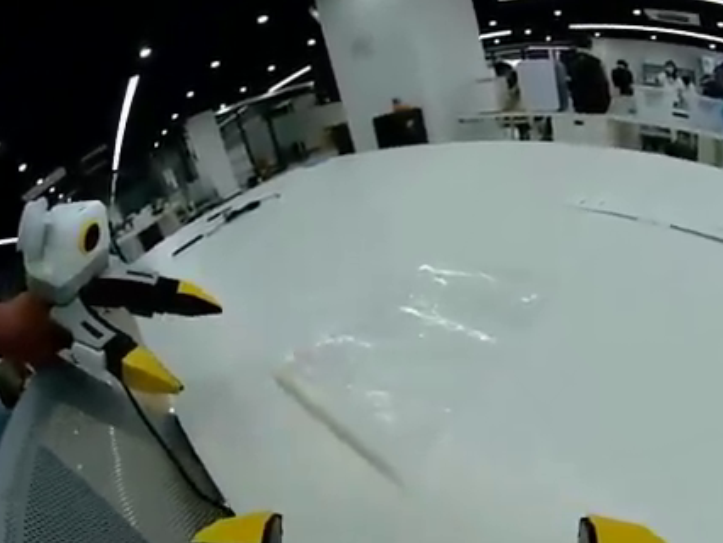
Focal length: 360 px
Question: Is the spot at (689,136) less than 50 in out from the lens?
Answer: No

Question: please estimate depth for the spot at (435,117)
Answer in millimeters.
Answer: 2252 mm

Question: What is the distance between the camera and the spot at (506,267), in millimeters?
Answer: 373 mm

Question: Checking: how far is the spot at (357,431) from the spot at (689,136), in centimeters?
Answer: 415.4 cm

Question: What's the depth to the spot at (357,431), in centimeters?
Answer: 23.6 cm

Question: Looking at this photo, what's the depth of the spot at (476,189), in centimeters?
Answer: 66.0 cm

